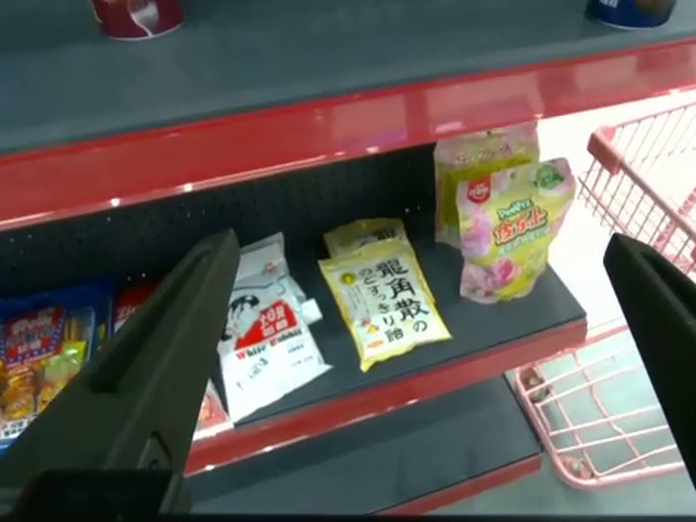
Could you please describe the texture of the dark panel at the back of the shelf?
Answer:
The dark back panel is covered in rows of small holes.
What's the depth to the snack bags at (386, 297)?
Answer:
Close to 67.3 cm.
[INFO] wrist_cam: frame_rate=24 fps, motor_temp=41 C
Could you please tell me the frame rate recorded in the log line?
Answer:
The recorded frame rate is 24 fps.
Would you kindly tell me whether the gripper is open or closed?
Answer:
The gripper is open, with its two fingers wide apart.
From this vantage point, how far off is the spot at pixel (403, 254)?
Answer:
Estimated at 72.8 cm.
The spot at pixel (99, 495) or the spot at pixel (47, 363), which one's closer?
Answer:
Pretty sure it's the spot at pixel (99, 495).
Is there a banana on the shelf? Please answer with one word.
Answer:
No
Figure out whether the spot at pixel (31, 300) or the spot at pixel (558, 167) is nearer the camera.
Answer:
The spot at pixel (558, 167) is the nearer one.
